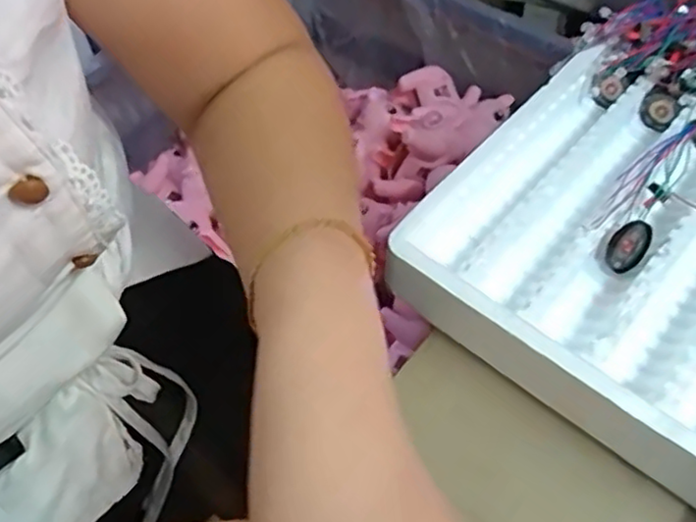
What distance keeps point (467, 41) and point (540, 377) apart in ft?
2.75

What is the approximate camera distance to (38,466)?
29.2 centimetres

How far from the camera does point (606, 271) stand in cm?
33.8

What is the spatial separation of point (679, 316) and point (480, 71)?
78.0cm

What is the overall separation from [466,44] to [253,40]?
0.80 metres

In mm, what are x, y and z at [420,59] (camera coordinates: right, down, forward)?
(120, -333, 1104)

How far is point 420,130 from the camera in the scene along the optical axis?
0.89m

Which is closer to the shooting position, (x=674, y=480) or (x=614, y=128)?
(x=674, y=480)

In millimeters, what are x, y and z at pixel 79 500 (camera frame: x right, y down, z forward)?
(-120, 108, 299)

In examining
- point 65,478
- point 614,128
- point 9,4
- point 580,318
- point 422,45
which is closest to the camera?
point 9,4

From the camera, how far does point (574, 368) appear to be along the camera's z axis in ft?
0.91

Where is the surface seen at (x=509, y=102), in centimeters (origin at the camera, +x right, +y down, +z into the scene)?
(24.6, -24.0, 101.2)

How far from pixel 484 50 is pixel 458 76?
5.6 cm

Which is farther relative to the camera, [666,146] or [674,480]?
[666,146]

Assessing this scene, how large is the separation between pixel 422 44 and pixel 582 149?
770 millimetres

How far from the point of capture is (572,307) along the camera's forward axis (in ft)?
1.08

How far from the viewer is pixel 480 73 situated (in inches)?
40.86

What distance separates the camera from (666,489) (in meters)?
0.28

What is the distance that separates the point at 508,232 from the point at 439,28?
798mm

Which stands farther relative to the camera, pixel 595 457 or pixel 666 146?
pixel 666 146

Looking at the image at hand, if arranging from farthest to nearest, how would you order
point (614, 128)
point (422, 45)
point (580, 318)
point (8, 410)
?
point (422, 45), point (614, 128), point (580, 318), point (8, 410)

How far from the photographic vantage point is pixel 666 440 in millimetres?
259

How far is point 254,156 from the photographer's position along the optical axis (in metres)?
0.28
